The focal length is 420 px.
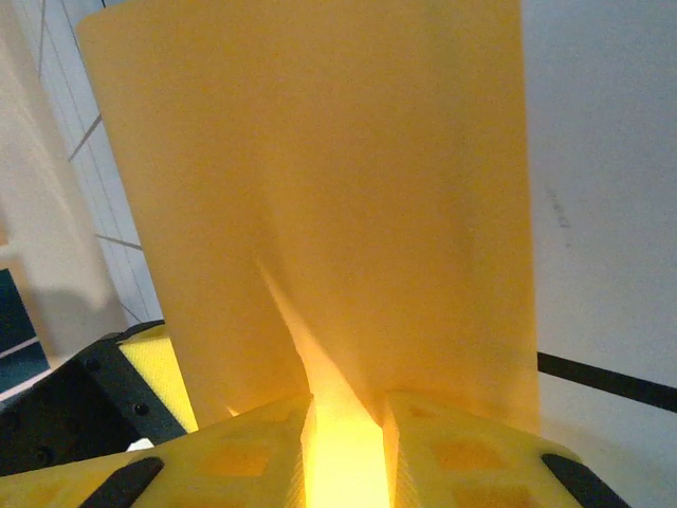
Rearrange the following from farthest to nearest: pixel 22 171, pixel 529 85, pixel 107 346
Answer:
pixel 22 171
pixel 107 346
pixel 529 85

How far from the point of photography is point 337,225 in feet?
0.283

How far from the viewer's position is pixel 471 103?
6.5cm

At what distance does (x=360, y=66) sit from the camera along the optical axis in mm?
73

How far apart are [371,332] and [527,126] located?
1.96 inches

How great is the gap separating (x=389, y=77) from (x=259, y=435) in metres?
0.065

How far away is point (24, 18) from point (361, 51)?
1.808 feet

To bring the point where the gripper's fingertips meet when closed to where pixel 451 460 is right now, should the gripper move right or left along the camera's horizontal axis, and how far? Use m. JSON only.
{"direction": "right", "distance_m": 0.017}

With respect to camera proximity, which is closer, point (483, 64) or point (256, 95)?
point (483, 64)

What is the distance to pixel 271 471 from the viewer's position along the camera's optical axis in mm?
61

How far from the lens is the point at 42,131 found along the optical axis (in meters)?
0.566

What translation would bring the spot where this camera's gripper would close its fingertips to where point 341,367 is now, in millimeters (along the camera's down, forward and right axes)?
(-9, 5, -1)

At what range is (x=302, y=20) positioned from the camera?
0.253 feet

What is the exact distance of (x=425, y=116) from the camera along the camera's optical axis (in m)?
0.070

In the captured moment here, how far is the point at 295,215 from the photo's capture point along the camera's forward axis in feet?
0.302

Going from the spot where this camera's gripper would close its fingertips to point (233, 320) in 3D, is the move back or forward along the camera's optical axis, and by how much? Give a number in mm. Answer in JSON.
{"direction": "forward", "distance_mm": 25}

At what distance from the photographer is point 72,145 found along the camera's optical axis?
0.469 m

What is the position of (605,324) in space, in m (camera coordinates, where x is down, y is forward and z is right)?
(0.010, 0.062, 0.040)

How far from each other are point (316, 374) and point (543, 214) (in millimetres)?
64

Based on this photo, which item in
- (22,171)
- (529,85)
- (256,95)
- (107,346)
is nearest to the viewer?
(529,85)

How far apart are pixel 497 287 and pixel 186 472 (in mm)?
58

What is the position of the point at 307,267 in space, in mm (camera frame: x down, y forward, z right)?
(2, 95, -7)

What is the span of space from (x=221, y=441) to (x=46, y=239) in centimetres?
64.8

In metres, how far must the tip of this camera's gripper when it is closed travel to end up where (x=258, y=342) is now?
0.034

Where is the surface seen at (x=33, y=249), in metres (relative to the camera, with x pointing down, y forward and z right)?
(-0.013, 0.576, -0.425)

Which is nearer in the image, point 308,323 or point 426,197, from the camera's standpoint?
point 426,197

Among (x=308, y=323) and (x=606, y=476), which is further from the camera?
(x=308, y=323)
